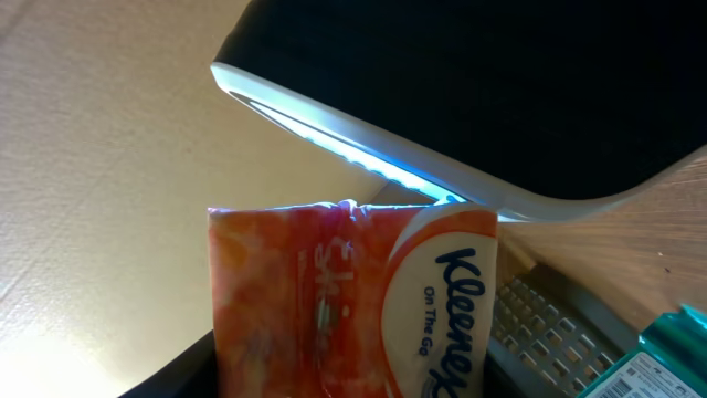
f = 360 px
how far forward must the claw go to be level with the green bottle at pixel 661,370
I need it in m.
0.097
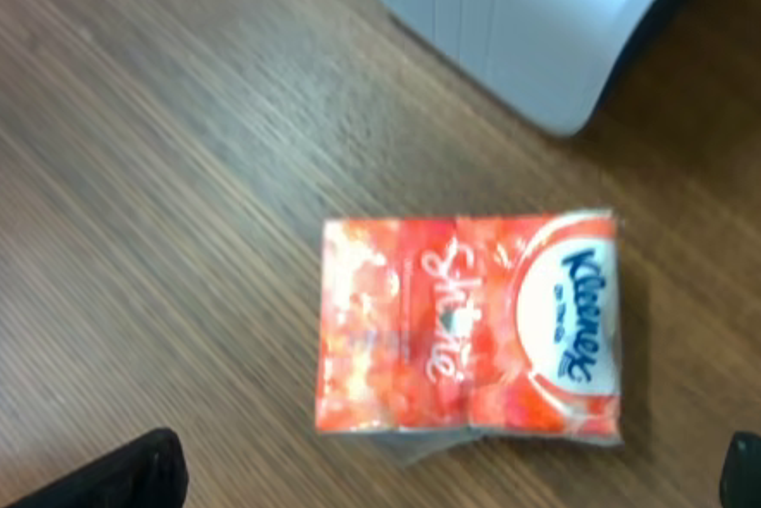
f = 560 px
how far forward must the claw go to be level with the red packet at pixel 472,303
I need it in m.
0.042
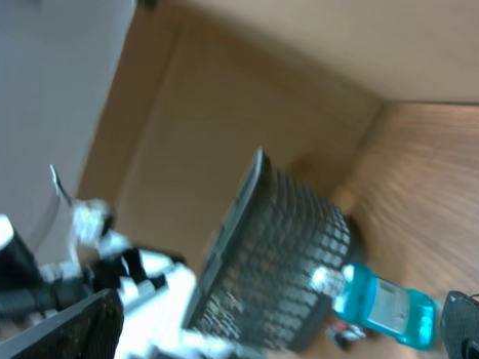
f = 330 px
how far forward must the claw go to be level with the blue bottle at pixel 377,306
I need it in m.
0.248
